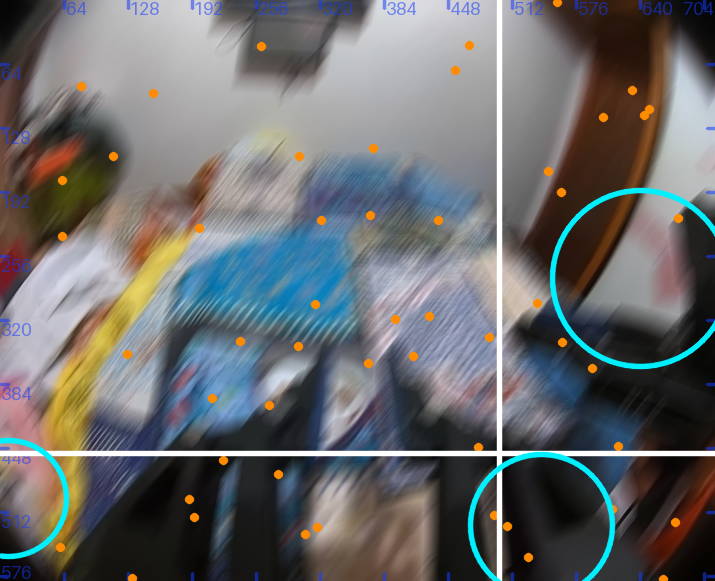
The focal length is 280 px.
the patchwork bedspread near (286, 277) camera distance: 13.3 inches
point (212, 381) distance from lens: 8.5 inches
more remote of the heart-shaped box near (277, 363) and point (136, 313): point (136, 313)
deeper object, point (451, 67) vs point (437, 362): point (451, 67)
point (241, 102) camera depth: 42.5 inches
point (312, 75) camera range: 42.4 inches
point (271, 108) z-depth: 45.4 inches
